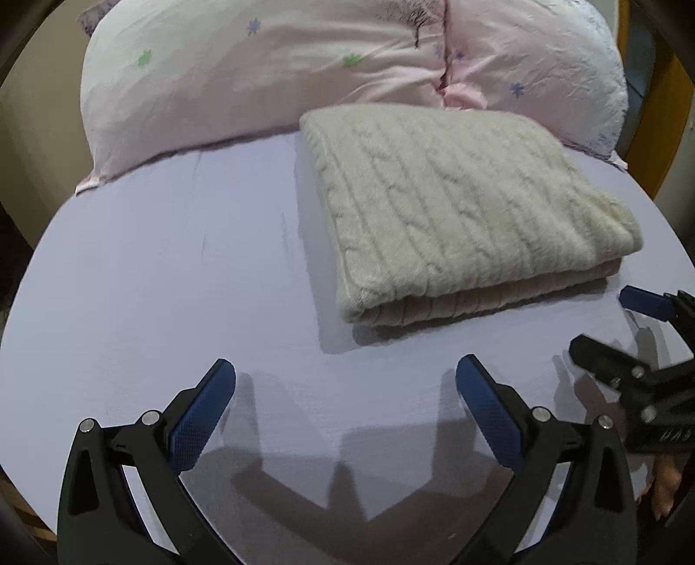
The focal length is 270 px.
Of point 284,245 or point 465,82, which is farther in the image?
point 465,82

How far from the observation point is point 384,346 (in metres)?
0.122

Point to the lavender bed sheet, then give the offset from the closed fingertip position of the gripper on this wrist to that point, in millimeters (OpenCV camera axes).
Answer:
(174, 283), offset (-109, -35, 13)

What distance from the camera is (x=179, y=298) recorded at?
0.137 m

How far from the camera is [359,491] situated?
0.084m

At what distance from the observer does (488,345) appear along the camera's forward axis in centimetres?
11.9

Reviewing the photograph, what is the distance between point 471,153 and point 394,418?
0.452 ft

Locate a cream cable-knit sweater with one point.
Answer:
(461, 204)

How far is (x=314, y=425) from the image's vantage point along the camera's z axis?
0.101 m

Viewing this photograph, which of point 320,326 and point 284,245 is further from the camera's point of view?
point 284,245

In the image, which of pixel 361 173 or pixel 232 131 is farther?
pixel 232 131

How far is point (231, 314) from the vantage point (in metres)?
0.131

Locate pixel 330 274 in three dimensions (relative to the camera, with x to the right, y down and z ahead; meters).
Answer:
(-0.010, -0.005, 0.145)

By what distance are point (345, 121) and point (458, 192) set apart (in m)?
0.084

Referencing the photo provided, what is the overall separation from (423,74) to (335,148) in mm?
238

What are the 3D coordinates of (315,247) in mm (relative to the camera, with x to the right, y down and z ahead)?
(-19, -21, 157)

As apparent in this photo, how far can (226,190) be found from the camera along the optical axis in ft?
0.646

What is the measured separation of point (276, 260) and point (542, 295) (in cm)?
16.5

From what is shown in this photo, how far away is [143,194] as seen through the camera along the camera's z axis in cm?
21.1
